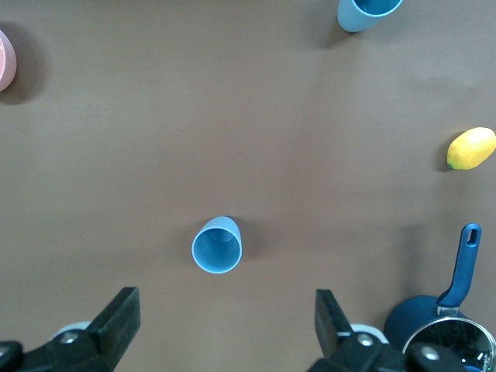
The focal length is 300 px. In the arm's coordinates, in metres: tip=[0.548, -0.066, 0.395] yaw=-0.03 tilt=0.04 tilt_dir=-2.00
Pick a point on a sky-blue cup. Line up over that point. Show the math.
Sky-blue cup: pixel (215, 247)
Where the gripper would land: (244, 187)
Offset right in the image ≈ -0.054 m
Offset up in the image ≈ -0.105 m
Image right, in the arm's axes = (cos(yaw), sin(yaw)) = (cos(-0.03), sin(-0.03)) = (1.000, -0.030)
Image up, in the arm's axes = (-sin(yaw), cos(yaw)) = (0.030, 1.000)
Move = offset right · image right + offset up · image up = -0.054 · (1.000, -0.030) + (-0.105) · (0.030, 1.000) = (-0.057, -0.103) m
Target = tip + move = (0.548, -0.066) + (-0.057, -0.103) = (0.491, -0.169) m
Distance to move = √((-0.057)² + (-0.103)²) = 0.118 m
Lined up to begin with (within 0.02 m)? 0.118 ≥ 0.02, so no
